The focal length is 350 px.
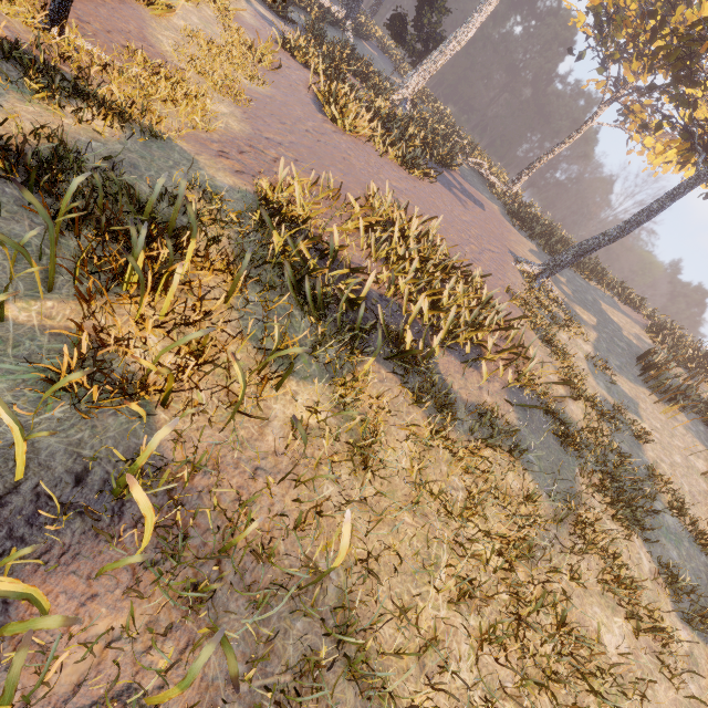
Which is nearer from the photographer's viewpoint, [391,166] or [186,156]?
[186,156]

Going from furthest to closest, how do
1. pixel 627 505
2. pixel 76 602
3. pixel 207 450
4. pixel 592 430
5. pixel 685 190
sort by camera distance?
pixel 685 190
pixel 592 430
pixel 627 505
pixel 207 450
pixel 76 602

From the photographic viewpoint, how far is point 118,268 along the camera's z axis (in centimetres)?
418

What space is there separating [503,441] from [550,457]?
1.41 meters

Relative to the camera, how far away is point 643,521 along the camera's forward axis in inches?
285

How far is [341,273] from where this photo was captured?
272 inches

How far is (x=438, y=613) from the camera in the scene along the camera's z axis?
3824mm

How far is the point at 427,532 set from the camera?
4289mm

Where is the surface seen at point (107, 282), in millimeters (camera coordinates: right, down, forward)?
(-2579, -748, 3709)

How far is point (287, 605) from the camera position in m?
3.07

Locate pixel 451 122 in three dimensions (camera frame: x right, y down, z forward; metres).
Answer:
(9.23, -21.85, 33.38)

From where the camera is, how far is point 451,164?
79.0 feet

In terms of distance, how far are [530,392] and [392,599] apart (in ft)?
21.2

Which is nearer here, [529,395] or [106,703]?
[106,703]

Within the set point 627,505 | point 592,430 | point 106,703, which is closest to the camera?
point 106,703

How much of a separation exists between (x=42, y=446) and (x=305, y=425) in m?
2.37

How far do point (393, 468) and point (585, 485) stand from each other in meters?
5.39

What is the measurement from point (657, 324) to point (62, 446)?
28.1 m

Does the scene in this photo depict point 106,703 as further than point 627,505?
No

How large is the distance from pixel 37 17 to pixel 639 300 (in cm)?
3341

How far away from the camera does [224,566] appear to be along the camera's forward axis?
2980 millimetres

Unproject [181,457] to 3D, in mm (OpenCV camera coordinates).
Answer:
(-1613, 970, 3320)

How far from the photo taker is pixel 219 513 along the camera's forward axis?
321 cm
